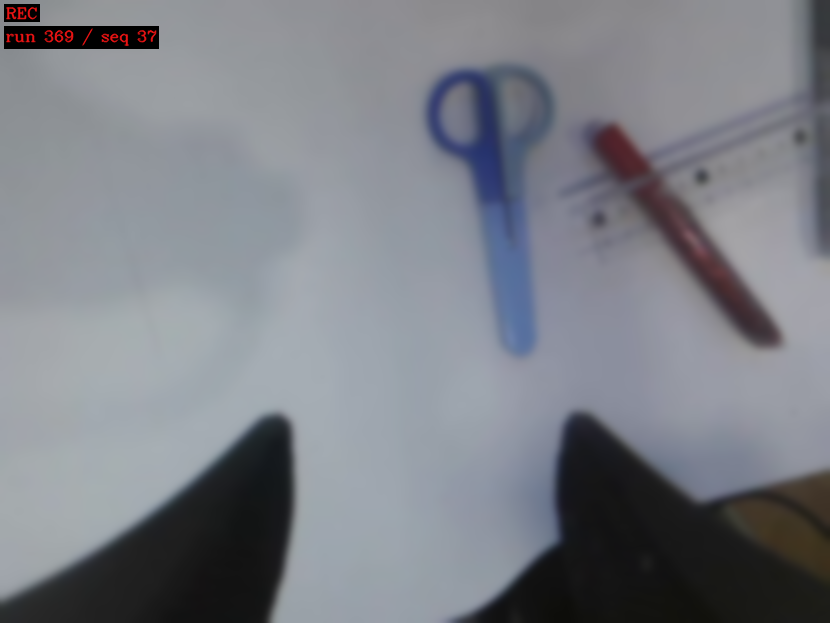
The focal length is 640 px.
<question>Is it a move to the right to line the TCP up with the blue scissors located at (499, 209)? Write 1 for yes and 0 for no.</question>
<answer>1</answer>
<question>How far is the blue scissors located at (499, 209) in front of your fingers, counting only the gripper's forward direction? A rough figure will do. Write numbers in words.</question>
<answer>Sixteen centimetres.</answer>
